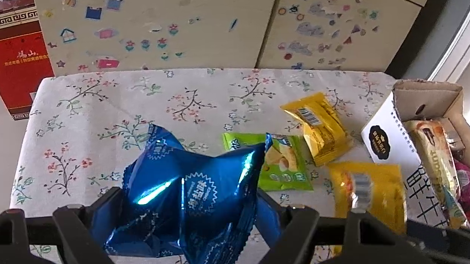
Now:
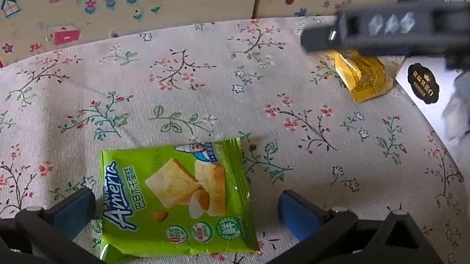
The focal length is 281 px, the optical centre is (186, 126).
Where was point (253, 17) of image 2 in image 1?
[256, 67]
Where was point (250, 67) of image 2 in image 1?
[241, 111]
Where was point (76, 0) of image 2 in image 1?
[120, 40]
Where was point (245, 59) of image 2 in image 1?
[240, 104]
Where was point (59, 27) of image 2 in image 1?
[104, 56]
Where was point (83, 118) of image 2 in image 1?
[115, 131]
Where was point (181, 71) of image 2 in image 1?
[190, 107]
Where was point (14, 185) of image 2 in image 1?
[62, 170]
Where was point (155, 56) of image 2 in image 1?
[173, 92]
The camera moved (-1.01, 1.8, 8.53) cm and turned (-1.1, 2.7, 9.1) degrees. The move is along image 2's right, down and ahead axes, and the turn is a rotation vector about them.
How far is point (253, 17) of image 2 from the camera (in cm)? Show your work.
Match in image 1: (256, 67)
Lens distortion: too large to triangulate
Estimated depth ≈ 28.0 cm
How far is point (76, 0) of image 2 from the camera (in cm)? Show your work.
Match in image 1: (120, 40)
Lens distortion: too large to triangulate
Estimated depth ≈ 20.8 cm
